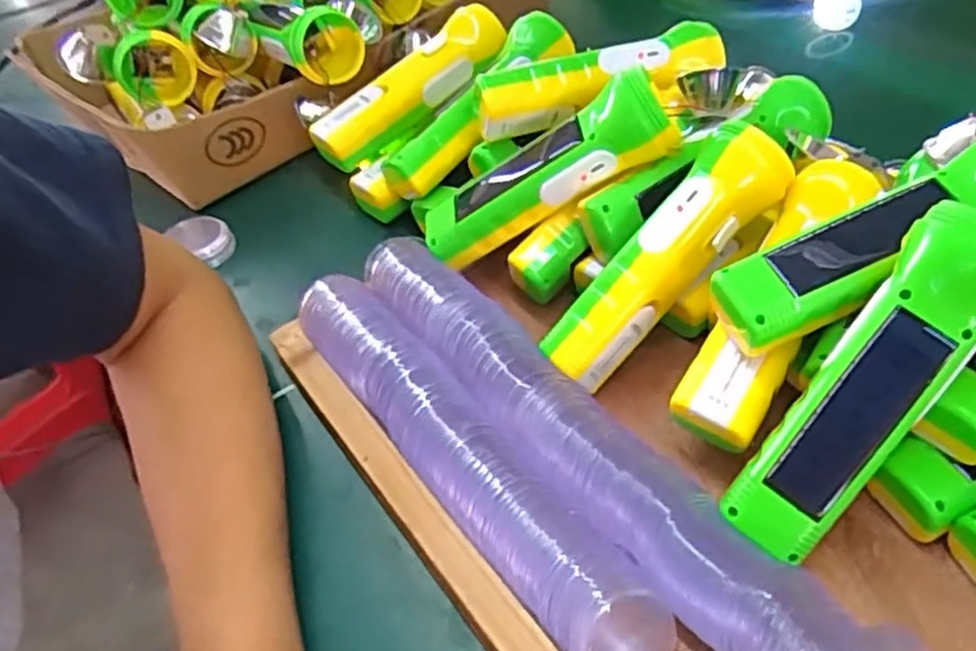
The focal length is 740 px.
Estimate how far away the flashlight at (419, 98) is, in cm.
55.4
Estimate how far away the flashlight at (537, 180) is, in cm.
44.6
